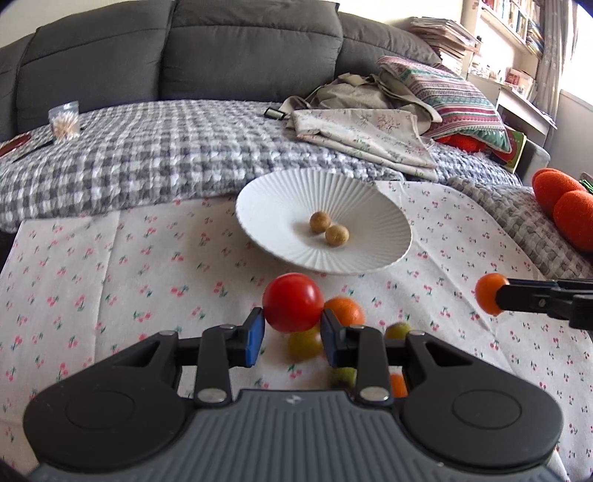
Q1. Is the red tomato @ (293, 300) a place that the small orange fruit @ (347, 310) reaches by moving closer to the camera or farther from the camera?
A1. Closer

Q2. The striped pillow @ (466, 112) is where the white ribbed plate @ (277, 204) needs to go. Does it have to move closer to the camera or farther from the camera?
A2. Farther

Q3. Left or right: which way does the striped pillow @ (466, 112) travel to reach the small orange fruit @ (347, 310) in this shot?
A3. Left

Q4. Is the red tomato @ (293, 300) more than 10 mm wide?
A4. Yes

